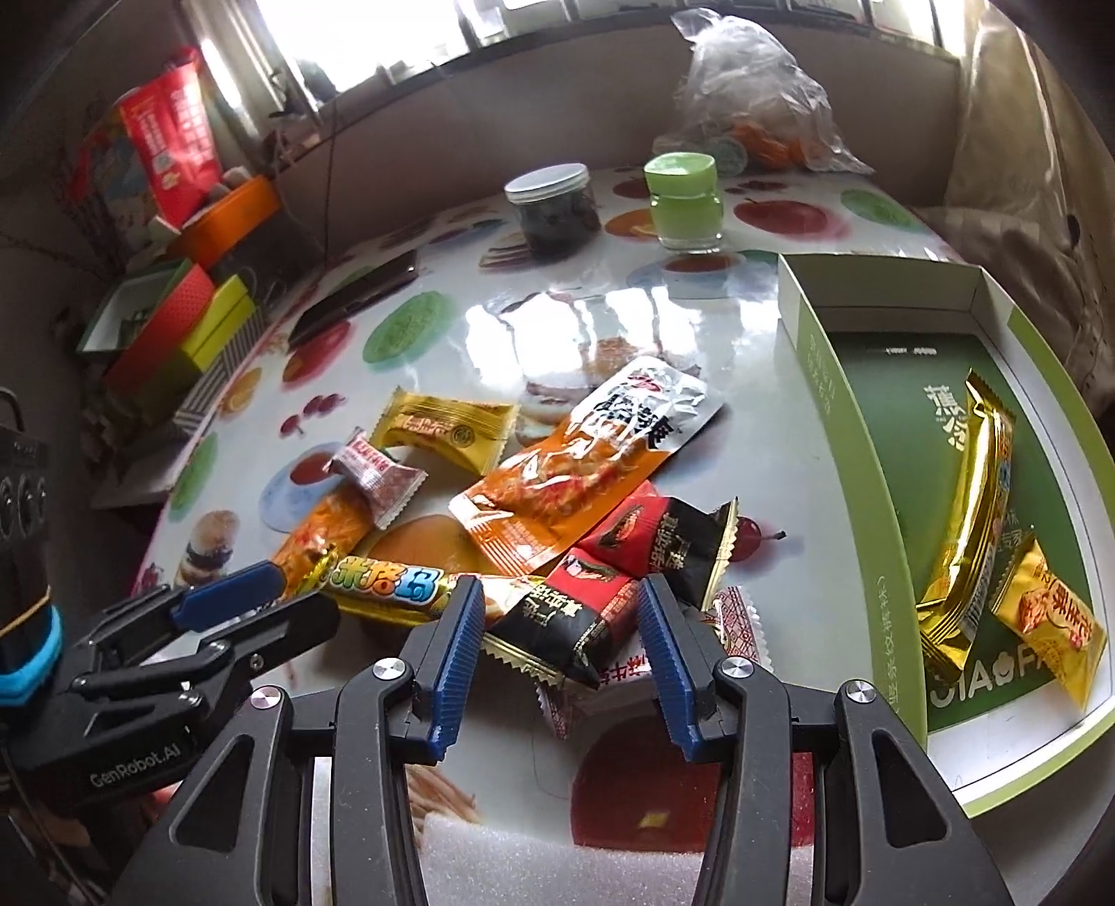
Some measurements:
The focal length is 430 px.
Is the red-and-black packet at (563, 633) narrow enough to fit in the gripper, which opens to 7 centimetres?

yes

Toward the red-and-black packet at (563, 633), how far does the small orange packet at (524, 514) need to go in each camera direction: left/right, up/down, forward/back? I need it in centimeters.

1.4 centimetres to the right; 2.6 centimetres down; 6.0 centimetres back

